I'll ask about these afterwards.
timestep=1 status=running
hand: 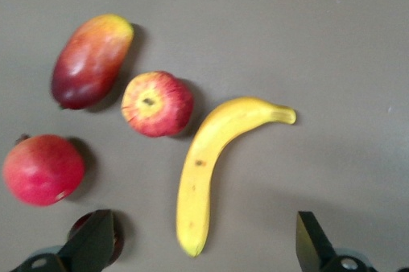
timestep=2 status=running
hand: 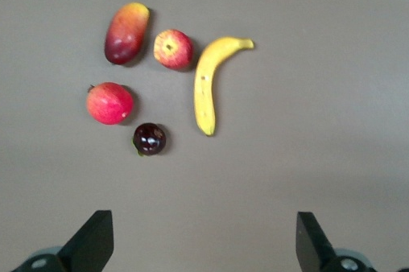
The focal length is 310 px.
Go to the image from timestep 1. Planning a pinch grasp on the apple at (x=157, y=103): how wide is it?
7 centimetres
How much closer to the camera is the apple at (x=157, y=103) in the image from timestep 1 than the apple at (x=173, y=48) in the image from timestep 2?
23 centimetres
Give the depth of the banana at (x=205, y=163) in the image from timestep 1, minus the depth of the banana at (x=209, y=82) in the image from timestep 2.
-24 centimetres
